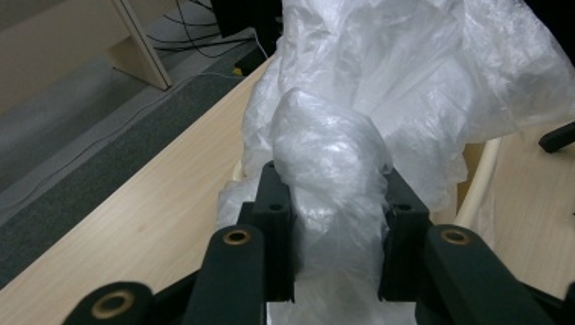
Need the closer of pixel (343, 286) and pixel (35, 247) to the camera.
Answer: When pixel (343, 286) and pixel (35, 247) are compared by distance to the camera, the closer is pixel (343, 286).
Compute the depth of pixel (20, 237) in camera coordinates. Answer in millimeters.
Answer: Looking through the camera, pixel (20, 237) is about 1295 mm away.
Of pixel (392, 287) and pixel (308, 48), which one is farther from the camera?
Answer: Between pixel (392, 287) and pixel (308, 48), the one that lies farther from the camera is pixel (308, 48).
